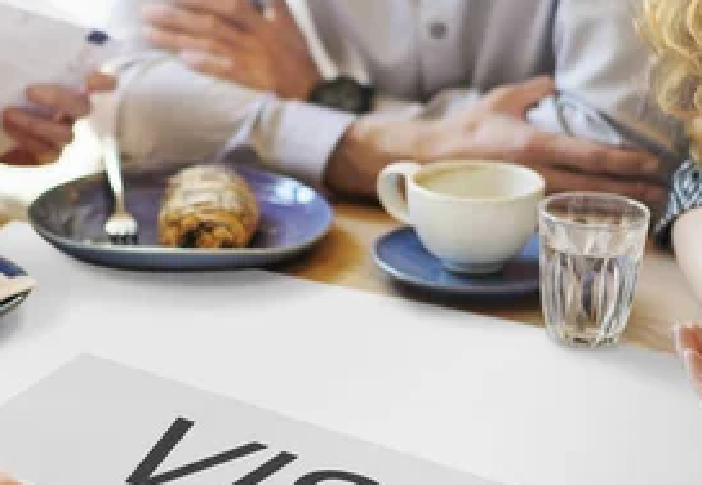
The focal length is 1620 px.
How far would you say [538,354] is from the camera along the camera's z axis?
1387 mm

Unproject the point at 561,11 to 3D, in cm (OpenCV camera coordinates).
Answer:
(24, -27, 190)

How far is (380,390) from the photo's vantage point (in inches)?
51.2

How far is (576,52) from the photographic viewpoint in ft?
6.13

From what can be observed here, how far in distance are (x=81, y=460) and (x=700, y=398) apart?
49 centimetres

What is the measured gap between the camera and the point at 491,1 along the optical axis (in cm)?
198

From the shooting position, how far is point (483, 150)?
1.77m

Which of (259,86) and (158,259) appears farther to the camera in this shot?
(259,86)

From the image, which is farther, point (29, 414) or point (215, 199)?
point (215, 199)

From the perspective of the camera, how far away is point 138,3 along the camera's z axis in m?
2.00

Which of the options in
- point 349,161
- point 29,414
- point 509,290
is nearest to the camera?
point 29,414

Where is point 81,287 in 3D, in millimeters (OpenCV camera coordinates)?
(-246, 41, 1473)

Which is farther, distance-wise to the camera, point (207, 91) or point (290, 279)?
point (207, 91)

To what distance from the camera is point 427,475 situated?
1.17 m

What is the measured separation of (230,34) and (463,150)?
0.35 meters

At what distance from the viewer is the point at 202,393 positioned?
1275 millimetres

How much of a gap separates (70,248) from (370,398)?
374 mm

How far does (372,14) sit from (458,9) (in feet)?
0.39

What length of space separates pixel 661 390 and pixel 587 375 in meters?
0.06

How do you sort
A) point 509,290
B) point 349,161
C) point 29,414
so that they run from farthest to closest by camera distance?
point 349,161
point 509,290
point 29,414

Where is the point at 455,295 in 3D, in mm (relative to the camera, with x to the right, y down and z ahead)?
(94, 48, 1475)

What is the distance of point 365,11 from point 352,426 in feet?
3.01

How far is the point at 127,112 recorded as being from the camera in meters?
1.88
